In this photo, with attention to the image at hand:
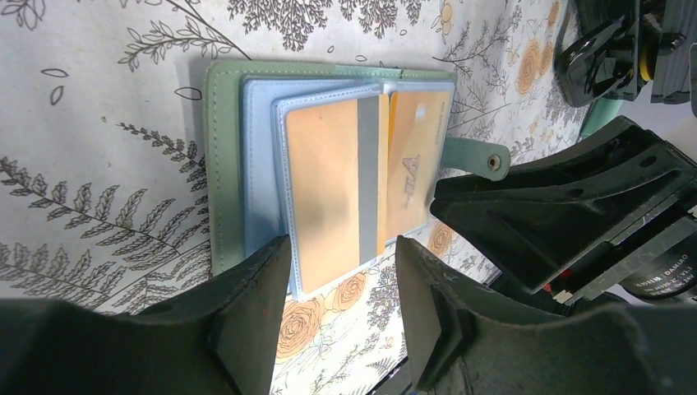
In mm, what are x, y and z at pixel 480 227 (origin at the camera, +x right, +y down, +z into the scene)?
(80, 16, 216)

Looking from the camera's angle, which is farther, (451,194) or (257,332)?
(451,194)

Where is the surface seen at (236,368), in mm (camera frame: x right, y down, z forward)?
(-24, 35, 75)

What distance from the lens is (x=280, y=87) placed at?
12.5 cm

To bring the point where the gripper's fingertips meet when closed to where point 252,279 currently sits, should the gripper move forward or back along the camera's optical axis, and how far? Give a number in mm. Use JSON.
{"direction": "back", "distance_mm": 55}

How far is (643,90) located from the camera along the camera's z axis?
21.78 inches

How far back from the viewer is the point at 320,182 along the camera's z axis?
149 mm

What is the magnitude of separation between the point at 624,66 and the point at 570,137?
12.1 cm

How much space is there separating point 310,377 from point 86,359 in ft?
0.651

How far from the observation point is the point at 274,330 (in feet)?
0.366

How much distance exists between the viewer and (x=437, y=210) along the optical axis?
0.222 m

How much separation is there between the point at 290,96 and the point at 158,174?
52 millimetres

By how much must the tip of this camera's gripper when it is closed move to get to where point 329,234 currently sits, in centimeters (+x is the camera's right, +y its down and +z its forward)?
(-0.8, -0.4, 1.4)

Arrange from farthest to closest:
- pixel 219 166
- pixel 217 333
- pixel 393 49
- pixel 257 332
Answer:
pixel 393 49
pixel 219 166
pixel 257 332
pixel 217 333

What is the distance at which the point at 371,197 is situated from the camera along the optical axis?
178mm

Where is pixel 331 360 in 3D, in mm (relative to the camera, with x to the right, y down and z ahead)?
(-12, 102, 225)

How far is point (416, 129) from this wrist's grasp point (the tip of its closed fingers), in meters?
0.080

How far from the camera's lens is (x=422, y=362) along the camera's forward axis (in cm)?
9.6

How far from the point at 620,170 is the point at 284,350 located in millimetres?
195

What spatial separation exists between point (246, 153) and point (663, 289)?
23.1 centimetres

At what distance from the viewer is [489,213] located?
0.209m

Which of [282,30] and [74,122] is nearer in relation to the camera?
[74,122]

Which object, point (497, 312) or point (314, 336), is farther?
point (314, 336)

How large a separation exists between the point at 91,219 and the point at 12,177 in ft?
0.069

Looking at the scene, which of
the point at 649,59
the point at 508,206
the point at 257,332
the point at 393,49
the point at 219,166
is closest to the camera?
the point at 257,332

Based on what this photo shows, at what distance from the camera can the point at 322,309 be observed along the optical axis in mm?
201

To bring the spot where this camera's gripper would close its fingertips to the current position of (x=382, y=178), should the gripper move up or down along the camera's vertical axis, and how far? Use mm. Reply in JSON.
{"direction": "up", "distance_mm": 30}
